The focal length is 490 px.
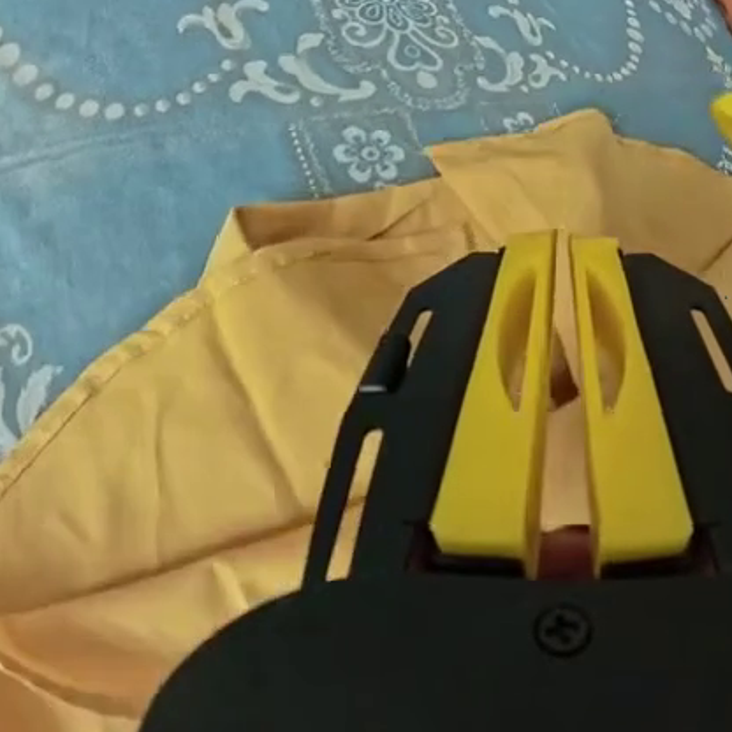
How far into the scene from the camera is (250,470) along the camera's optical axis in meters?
0.199

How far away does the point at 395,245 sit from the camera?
0.779ft

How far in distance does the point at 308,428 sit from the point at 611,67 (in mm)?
362

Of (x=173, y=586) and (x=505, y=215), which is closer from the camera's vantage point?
(x=173, y=586)

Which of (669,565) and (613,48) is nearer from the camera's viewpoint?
(669,565)

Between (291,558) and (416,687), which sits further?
(291,558)

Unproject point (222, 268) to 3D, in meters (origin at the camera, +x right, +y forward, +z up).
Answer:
(-0.057, 0.195, 0.035)

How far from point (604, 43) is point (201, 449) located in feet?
1.365

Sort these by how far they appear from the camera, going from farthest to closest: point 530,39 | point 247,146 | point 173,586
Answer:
1. point 530,39
2. point 247,146
3. point 173,586

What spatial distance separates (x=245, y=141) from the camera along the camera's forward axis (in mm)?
243

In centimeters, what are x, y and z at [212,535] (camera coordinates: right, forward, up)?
(-6.3, 19.5, -6.6)

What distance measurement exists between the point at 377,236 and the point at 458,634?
0.209 meters

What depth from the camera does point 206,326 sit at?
0.195 metres

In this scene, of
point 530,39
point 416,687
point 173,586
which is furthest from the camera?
point 530,39

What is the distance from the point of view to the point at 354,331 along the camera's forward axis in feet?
0.664

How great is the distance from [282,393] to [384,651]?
0.480 feet

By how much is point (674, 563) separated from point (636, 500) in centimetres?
1.1

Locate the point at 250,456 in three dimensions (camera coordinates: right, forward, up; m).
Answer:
(-0.046, 0.199, -0.035)

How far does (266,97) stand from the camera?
0.819 feet

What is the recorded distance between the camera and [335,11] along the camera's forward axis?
0.880ft

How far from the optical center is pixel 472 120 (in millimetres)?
276

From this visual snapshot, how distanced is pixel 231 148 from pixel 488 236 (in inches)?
5.56

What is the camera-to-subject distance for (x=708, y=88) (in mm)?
352
